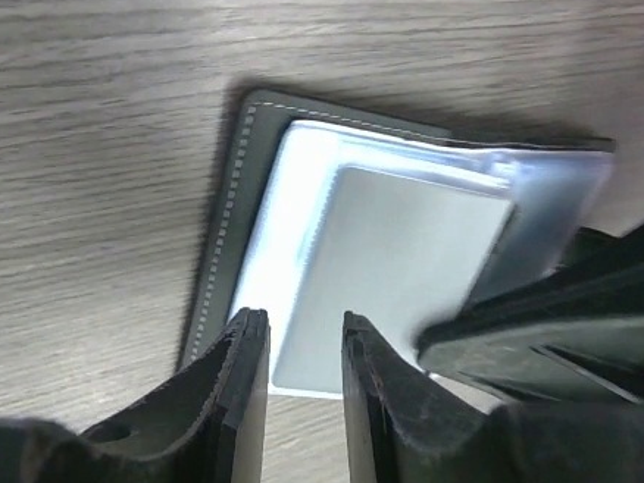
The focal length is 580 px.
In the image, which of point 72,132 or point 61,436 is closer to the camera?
point 61,436

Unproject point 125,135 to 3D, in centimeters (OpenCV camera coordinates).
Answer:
(-4.5, -2.4, 13.2)

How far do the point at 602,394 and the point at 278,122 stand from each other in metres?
0.14

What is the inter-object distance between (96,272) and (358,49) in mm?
88

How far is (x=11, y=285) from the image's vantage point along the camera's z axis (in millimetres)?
137

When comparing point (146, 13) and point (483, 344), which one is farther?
point (483, 344)

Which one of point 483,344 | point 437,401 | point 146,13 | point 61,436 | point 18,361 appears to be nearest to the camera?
point 61,436

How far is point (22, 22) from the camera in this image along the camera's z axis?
0.11 meters

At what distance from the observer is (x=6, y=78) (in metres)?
0.11

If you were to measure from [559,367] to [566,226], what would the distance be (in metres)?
0.05

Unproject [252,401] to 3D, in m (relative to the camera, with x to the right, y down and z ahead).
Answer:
(-0.012, 0.028, 0.099)

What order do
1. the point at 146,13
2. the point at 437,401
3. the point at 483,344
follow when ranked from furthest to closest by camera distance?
the point at 483,344, the point at 146,13, the point at 437,401

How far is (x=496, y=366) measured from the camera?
0.615ft

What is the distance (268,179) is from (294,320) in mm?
49

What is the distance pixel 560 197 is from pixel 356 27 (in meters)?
0.10

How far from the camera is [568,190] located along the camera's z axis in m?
0.20

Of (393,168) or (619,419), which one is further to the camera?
(393,168)

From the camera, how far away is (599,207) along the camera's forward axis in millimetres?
249

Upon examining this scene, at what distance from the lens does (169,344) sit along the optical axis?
0.17 m

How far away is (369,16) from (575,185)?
4.05 inches

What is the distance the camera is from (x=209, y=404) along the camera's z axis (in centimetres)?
8.4

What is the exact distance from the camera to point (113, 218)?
14.1 cm

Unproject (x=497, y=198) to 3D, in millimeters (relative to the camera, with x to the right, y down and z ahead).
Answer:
(55, -13, 183)
